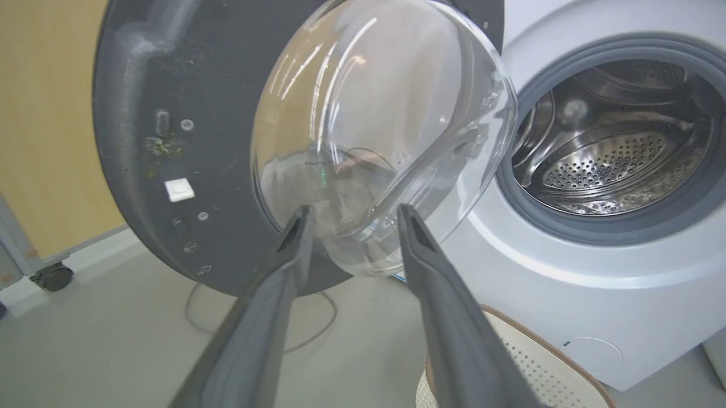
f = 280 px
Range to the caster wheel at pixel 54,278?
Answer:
approx. 59.6 cm
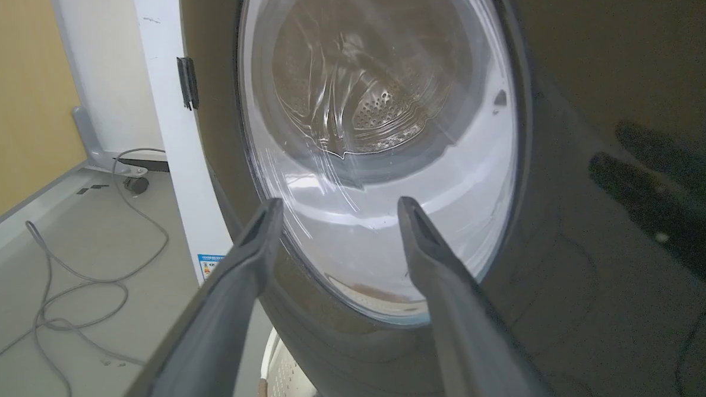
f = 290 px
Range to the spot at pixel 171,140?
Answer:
approx. 41.3 cm
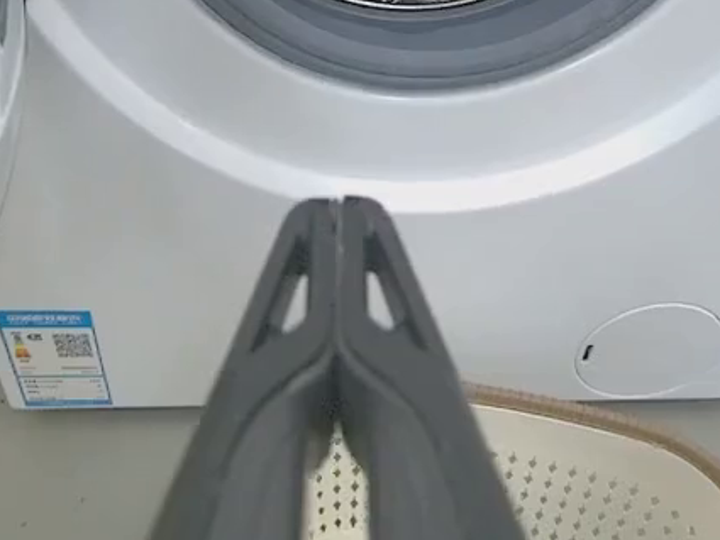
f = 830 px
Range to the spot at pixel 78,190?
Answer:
approx. 50.9 cm
